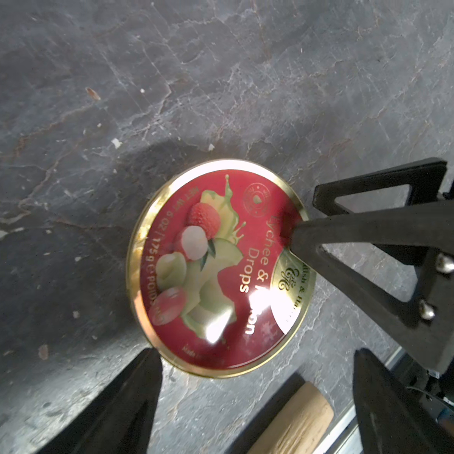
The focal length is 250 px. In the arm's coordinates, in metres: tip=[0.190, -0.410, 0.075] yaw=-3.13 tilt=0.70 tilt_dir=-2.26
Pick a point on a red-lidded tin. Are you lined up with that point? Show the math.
Red-lidded tin: at (220, 287)
Where the gripper would land if it went straight down: (222, 337)
Offset right in the picture ≈ -0.001 m
Offset up in the picture ≈ 0.022 m
Picture right, in the arm's axes = (cos(yaw), sin(yaw)) = (cos(-3.13), sin(-3.13)) = (-1.000, -0.012)
Picture up, in the arm's axes = (-sin(yaw), cos(yaw)) = (0.012, -1.000)
Move = offset right × picture right + offset up × picture up = -0.001 × (-1.000, -0.012) + 0.022 × (0.012, -1.000) = (0.001, -0.022) m
New position = tip + move = (0.190, -0.410) + (0.001, -0.022) = (0.191, -0.432) m
Distance to move = √(0.001² + (-0.022)²) = 0.022 m
Lined up (within 0.02 m)? 0.022 ≥ 0.02, so no
